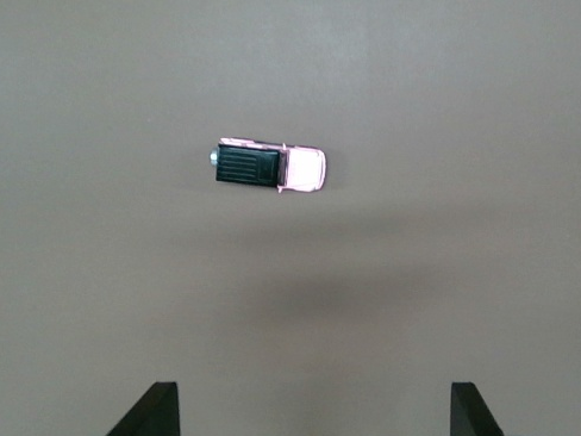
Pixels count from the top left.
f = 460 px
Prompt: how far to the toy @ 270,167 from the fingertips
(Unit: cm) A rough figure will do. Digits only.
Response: 39

